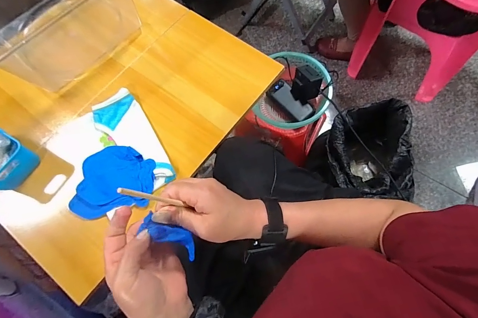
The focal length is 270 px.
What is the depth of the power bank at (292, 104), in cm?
80.8
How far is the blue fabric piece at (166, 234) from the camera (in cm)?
31.5
